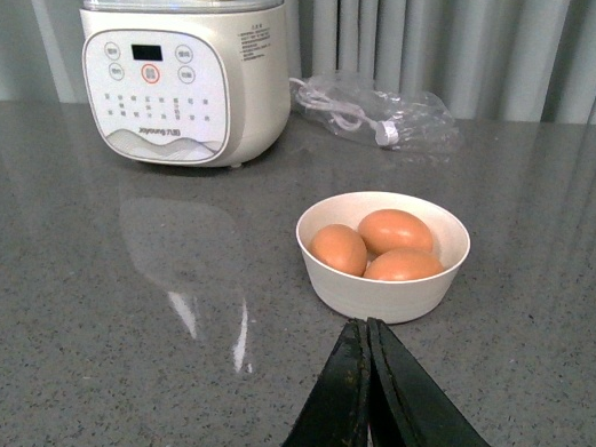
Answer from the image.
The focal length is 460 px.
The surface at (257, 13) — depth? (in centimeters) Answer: 44.5 cm
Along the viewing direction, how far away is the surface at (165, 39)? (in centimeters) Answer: 42.2 cm
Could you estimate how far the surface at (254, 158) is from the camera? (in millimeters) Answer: 525 mm
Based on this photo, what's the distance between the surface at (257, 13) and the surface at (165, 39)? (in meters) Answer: 0.093 m
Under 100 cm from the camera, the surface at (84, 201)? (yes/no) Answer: yes
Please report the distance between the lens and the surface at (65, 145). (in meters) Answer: 0.605 m
